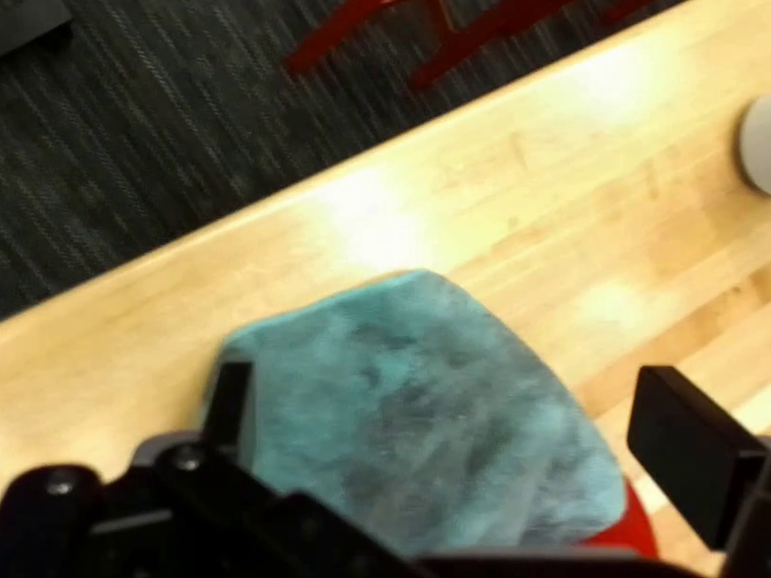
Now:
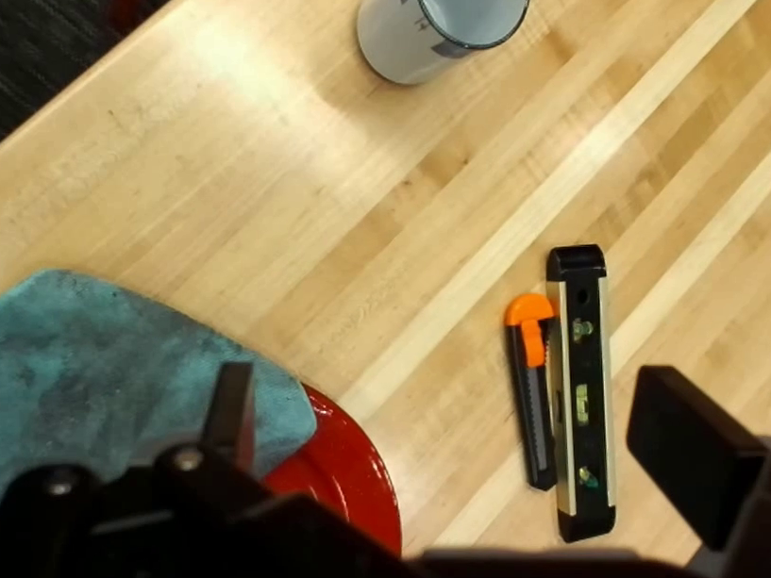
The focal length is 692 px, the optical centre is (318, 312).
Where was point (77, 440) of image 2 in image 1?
[411, 459]
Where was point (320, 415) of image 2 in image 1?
[628, 501]
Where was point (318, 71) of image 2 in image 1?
[691, 157]
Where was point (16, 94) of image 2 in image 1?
[178, 102]
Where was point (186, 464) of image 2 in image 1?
on the gripper
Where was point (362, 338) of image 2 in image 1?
hidden
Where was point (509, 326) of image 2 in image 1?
out of view
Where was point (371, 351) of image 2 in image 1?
hidden
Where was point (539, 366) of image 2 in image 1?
out of view
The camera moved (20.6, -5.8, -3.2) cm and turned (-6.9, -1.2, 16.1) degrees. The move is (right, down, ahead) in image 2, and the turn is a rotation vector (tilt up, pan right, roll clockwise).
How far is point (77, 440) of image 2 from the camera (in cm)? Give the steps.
In image 1: (411, 459)
Lens distortion: small
Without the rotation = (411, 459) rotated by (6.9, 1.2, -16.1) degrees = (449, 342)
Disparity in x = 449 - 77 = 372 px
Pixels from centre = 449 - 318 = 131 px
Depth = (focal length * move right - pixels from centre * move ahead) / disparity = (692 * 20.6 - 131 * (-3.2)) / 372 = (14255.2 - (-419.2)) / 372 = 14674.4 / 372 = 39.4 cm
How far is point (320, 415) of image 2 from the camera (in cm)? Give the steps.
In image 1: (628, 501)
Lens distortion: small
Without the rotation = (628, 501) rotated by (6.9, 1.2, -16.1) degrees = (668, 323)
Disparity in x = 668 - 320 = 348 px
Pixels from centre = 668 - 318 = 350 px
Depth = (focal length * move right - pixels from centre * move ahead) / disparity = (692 * 20.6 - 350 * (-3.2)) / 348 = (14255.2 - (-1120)) / 348 = 15375.2 / 348 = 44.2 cm
